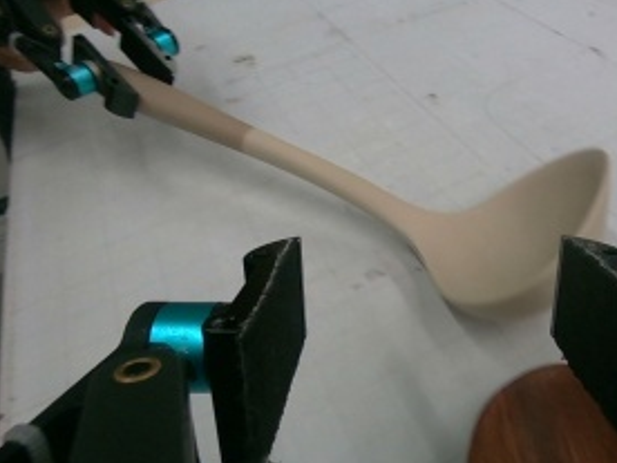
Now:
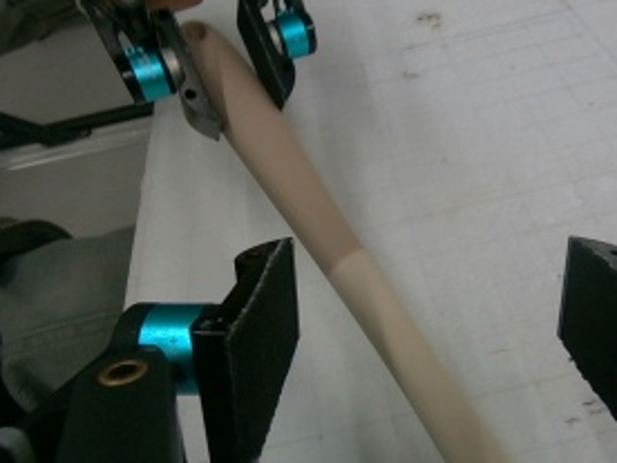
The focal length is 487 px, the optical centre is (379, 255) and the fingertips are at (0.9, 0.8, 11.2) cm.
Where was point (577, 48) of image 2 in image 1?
[355, 65]
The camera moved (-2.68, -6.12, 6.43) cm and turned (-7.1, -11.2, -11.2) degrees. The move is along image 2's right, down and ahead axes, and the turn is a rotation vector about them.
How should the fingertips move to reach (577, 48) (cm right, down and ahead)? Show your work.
In image 1: (355, 65)
Lens distortion: small
With the camera's turn undone = (355, 65) rotated by (7.1, 11.2, 11.2) degrees = (498, -4)
Disparity in x = 498 - 577 = -79 px
Pixels from centre = 498 - 379 = 119 px
Depth = (focal length * move right - pixels from centre * move ahead) / disparity = (487 * (-2.68) - 119 * 6.43) / (-79) = (-1305.16 - 765.17) / (-79) = -2070.33 / (-79) = 26.2 cm
Right of the camera ≈ 10.8 cm
Down from the camera ≈ -11.3 cm
From the fingertips = (right, down, depth) - fingertips = (10.8, -11.3, 26.2) - (0.9, 0.8, 11.2) = (9.9, -12.1, 15.0) cm
Would closing now pinch that exact spot? no
